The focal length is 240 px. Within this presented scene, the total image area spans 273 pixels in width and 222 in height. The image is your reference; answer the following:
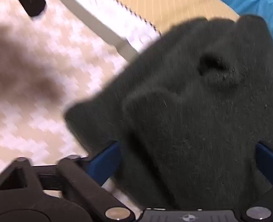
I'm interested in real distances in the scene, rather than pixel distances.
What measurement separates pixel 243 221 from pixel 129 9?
1.072ft

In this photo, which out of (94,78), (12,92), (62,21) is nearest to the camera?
(12,92)

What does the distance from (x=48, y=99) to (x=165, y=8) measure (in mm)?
231

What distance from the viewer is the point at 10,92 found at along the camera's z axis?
0.678 ft

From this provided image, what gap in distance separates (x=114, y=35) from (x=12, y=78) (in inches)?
5.60

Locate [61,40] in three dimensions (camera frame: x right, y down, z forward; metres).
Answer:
(-0.093, -0.081, 0.270)

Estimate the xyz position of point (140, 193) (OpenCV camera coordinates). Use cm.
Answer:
(0.1, 5.8, 16.2)

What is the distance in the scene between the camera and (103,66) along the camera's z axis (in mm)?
265

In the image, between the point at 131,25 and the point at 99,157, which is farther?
the point at 131,25

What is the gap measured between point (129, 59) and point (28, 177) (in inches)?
8.76

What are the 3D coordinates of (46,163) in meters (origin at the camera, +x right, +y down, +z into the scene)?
(-0.074, 0.043, 0.182)

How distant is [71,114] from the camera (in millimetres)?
208

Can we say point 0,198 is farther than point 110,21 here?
No

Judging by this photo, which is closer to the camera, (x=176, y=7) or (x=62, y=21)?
(x=62, y=21)

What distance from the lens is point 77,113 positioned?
0.683 ft

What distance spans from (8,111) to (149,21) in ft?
0.73

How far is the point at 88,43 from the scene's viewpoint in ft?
0.92

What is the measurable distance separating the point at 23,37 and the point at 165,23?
0.642ft

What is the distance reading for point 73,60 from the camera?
0.26 metres

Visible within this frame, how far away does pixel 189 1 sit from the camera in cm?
37.1

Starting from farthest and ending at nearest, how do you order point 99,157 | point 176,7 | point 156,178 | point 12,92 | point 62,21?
point 176,7
point 62,21
point 12,92
point 156,178
point 99,157

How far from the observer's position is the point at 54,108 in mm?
216

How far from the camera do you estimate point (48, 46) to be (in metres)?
0.26
